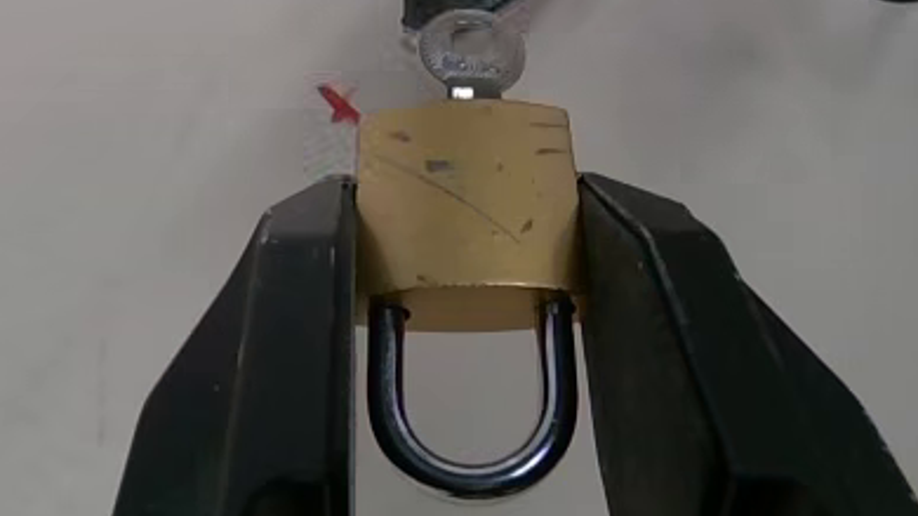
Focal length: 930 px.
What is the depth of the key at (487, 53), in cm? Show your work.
Actual size ≈ 1.4 cm
Edges: (420, 53), (526, 53)
Apparent size = 526 - 420 = 106 px
Depth = focal length × actual size / apparent size = 930 × 1.4 / 106 = 12.3 cm
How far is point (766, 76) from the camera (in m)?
0.25
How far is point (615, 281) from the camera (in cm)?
8.6
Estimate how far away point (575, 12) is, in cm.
25.6
